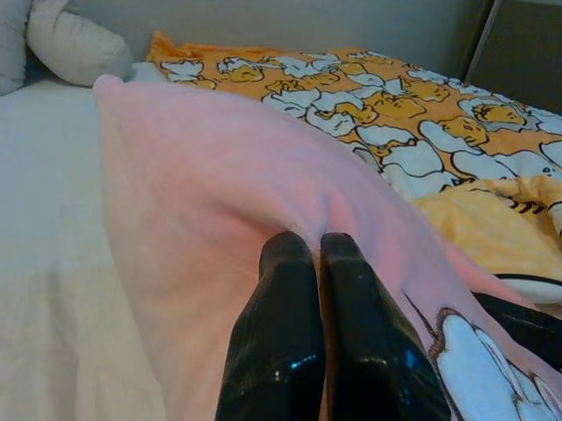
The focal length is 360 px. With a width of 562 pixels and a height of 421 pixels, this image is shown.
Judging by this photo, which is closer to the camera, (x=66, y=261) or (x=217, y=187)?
(x=217, y=187)

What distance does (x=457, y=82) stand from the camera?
101.6cm

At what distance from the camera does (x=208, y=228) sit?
0.126 meters

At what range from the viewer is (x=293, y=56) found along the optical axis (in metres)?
1.118

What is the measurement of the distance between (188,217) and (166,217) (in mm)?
17

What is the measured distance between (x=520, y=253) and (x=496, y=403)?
13.75 inches

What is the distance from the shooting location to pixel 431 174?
592 millimetres

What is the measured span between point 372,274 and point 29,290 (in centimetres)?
41.6

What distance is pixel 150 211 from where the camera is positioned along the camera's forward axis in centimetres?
15.7

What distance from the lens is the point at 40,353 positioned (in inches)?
12.61

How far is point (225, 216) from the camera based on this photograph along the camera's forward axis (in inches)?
4.75

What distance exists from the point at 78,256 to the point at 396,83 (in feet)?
2.868

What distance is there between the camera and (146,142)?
17.3cm

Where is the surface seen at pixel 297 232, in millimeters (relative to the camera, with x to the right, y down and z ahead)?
(3, 6, 96)

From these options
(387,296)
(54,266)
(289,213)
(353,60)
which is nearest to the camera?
(387,296)

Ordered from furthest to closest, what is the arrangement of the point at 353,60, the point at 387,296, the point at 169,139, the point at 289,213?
the point at 353,60, the point at 169,139, the point at 289,213, the point at 387,296

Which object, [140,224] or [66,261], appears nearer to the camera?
[140,224]

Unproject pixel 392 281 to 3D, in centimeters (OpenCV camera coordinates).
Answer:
(3.5, 2.3, 11.6)

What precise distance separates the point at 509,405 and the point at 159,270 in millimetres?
127

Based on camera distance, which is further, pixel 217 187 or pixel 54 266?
pixel 54 266

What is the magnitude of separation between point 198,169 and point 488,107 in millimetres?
941

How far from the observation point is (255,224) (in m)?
0.111

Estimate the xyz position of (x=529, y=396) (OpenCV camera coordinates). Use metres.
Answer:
(0.078, 0.059, 0.114)
